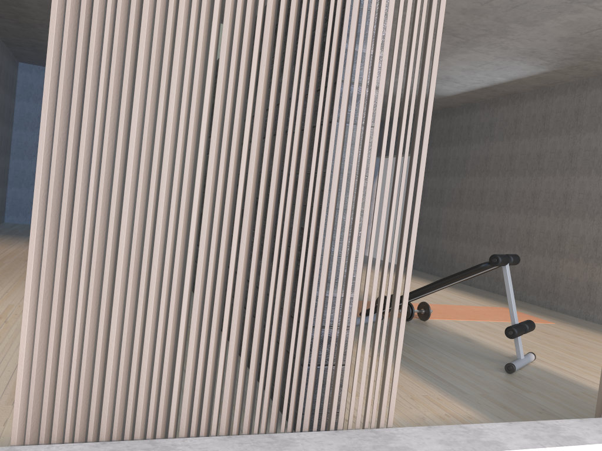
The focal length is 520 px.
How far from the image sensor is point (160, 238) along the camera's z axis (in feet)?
4.57

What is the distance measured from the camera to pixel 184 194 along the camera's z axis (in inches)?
55.2

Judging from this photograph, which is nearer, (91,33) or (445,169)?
(91,33)

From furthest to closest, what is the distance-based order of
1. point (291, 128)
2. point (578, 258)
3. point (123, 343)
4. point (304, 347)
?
point (578, 258) > point (304, 347) > point (291, 128) > point (123, 343)

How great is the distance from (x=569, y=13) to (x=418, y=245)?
5.16 m

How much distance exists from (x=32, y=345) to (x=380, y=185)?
106 cm

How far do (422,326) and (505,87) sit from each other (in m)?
3.97

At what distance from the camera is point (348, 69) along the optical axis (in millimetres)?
1536

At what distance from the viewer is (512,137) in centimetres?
715

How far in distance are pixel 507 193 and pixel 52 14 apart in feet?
22.4

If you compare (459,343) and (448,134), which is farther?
(448,134)

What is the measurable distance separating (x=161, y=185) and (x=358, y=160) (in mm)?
977

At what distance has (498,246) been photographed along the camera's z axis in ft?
23.7

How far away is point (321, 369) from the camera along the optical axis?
5.21ft

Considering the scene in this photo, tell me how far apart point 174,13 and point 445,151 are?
7.72 metres

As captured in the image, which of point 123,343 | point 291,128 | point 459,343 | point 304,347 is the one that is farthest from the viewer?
point 459,343

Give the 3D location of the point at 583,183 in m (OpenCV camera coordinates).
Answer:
(3.26, -0.48, 6.01)

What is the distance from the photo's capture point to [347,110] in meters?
1.58

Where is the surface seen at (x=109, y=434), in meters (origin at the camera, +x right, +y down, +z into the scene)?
(-0.52, 0.56, 1.40)

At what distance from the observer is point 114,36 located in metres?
1.32

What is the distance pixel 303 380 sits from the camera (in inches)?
61.8

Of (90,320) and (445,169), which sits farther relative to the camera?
(445,169)

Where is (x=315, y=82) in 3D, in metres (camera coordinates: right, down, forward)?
(0.04, -0.42, 1.52)
